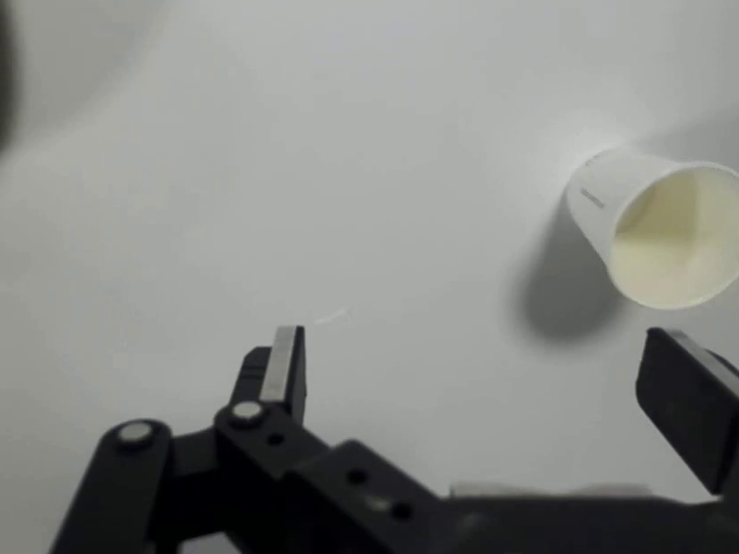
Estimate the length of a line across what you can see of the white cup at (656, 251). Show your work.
Actual span ~ 8.4 cm
Opposite edges: (647, 306), (672, 160)
Span in the image = sqrt((672 - 647)**2 + (306 - 160)**2) = 148 px
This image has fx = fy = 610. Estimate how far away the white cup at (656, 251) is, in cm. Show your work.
Depth = focal length * actual span / span in the image = 610 * 8.4 / 148 = 34.6 cm
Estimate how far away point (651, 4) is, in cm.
35.0
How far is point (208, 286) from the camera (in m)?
0.41
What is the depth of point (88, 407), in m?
0.44
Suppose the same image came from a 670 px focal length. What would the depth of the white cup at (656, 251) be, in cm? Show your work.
Depth = focal length * actual span / span in the image = 670 * 8.4 / 148 = 38.0 cm
